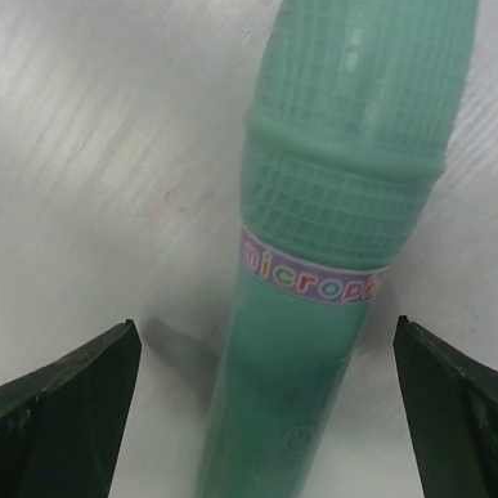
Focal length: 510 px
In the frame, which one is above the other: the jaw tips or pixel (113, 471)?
The jaw tips

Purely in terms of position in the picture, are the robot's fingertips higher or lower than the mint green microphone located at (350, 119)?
Lower

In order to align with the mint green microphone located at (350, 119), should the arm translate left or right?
Right

